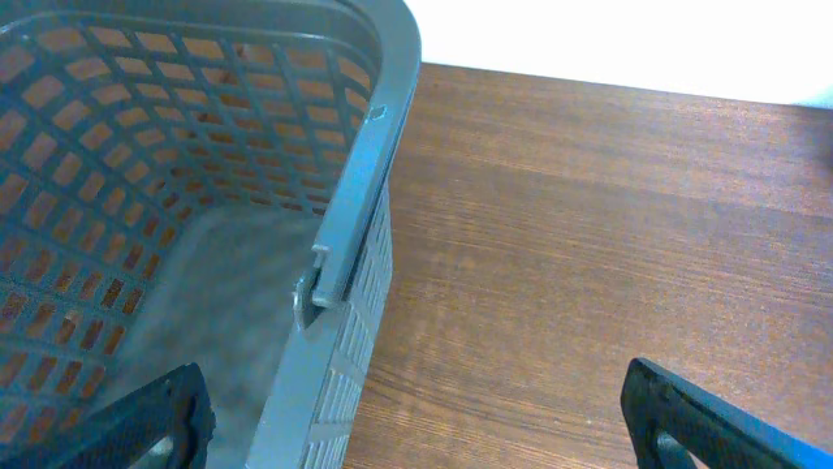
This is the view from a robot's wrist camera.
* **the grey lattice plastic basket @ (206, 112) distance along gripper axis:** 28.2 cm
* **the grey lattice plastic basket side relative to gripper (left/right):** Left
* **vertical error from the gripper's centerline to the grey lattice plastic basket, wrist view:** Up 1.1 cm
